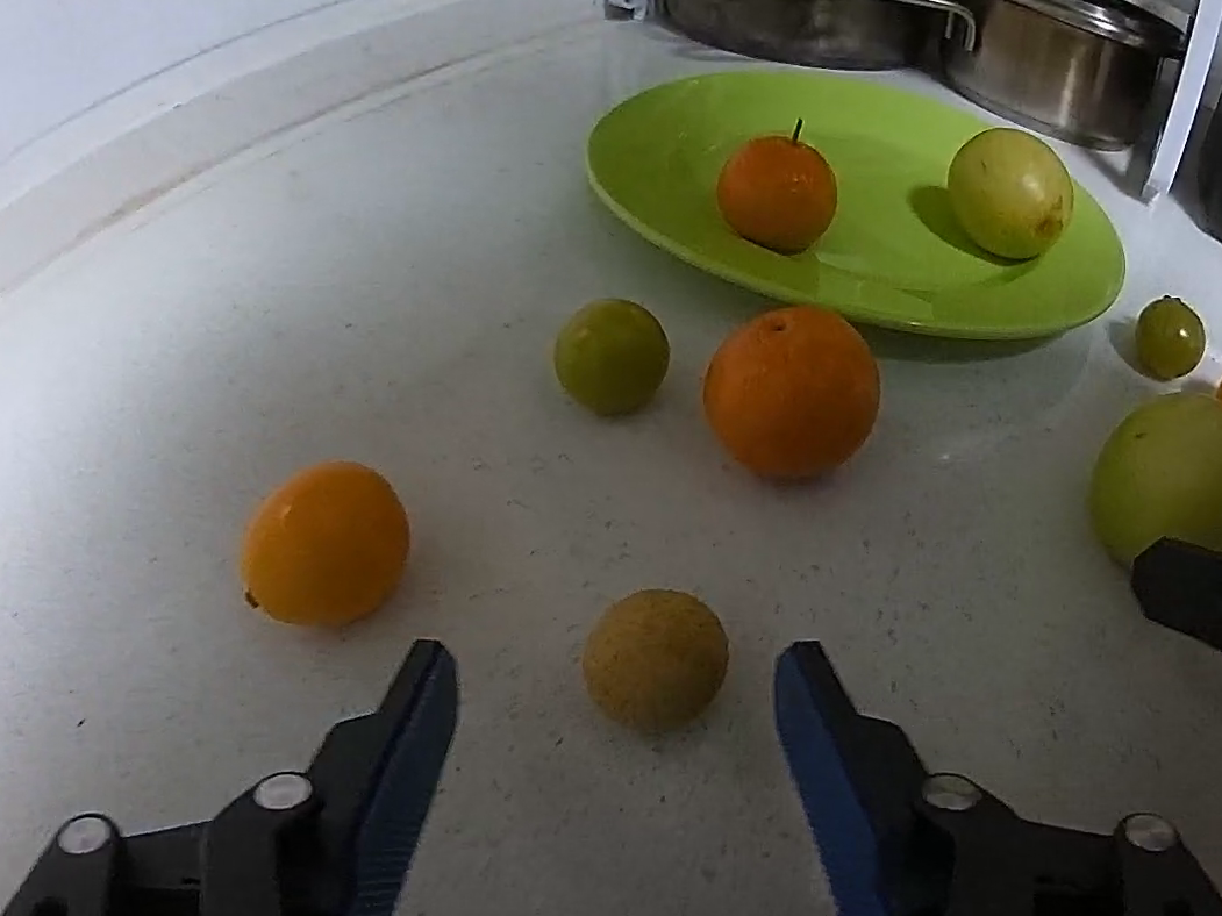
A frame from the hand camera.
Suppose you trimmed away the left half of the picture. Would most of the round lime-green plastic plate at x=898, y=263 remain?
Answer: yes
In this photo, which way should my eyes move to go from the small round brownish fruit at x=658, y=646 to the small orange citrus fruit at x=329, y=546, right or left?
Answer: left
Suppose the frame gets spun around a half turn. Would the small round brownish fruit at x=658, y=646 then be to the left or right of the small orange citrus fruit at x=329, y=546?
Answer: left
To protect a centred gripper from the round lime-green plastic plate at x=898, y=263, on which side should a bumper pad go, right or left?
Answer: right
